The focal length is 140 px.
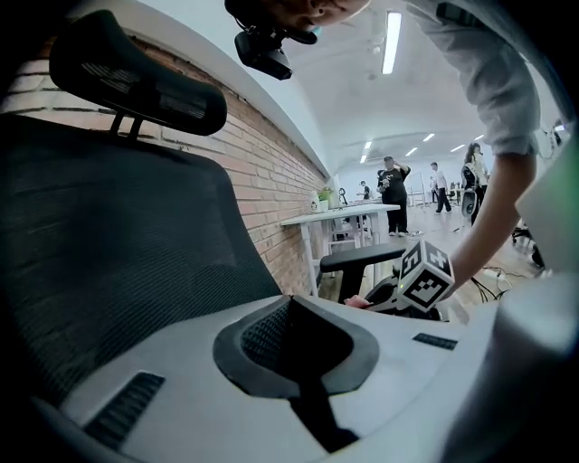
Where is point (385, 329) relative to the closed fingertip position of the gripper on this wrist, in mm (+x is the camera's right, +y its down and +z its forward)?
(42, -2, -58)

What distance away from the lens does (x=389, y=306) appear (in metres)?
0.200

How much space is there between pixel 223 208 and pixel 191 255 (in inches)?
6.17

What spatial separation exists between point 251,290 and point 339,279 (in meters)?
1.427

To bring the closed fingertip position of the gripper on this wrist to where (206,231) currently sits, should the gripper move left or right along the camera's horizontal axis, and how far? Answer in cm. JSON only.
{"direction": "left", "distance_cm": 17.6}

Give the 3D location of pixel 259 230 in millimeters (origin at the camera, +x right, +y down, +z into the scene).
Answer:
(-140, 0, 625)

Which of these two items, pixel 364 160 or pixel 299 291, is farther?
pixel 364 160

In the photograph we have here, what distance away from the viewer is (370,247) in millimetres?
391

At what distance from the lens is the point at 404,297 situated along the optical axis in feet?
0.555

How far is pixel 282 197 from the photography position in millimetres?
908

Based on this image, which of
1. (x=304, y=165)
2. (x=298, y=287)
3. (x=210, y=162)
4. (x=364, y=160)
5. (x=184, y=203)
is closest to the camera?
(x=184, y=203)

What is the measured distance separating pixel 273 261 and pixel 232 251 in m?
0.432

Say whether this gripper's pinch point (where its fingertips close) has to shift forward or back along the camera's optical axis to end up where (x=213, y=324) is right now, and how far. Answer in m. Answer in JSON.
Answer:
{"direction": "back", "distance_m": 0.047}

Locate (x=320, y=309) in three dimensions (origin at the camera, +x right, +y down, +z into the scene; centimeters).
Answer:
(2.1, 5.4, 8.3)

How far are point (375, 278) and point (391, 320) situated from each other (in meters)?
0.748

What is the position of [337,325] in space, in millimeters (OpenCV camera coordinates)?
(27, 52, 63)

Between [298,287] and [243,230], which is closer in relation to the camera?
[243,230]

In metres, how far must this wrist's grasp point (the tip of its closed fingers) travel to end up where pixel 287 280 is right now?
0.748

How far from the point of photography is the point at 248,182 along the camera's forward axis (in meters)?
0.589

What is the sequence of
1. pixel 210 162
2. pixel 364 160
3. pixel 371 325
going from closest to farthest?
pixel 371 325 < pixel 210 162 < pixel 364 160

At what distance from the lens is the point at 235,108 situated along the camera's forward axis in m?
0.526

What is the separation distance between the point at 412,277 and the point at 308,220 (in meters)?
0.589

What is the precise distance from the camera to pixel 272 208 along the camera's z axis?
0.769 m

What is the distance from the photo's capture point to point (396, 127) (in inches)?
95.22

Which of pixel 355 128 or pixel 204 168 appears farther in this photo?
pixel 355 128

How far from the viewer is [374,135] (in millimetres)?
2679

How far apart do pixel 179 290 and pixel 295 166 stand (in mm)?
1331
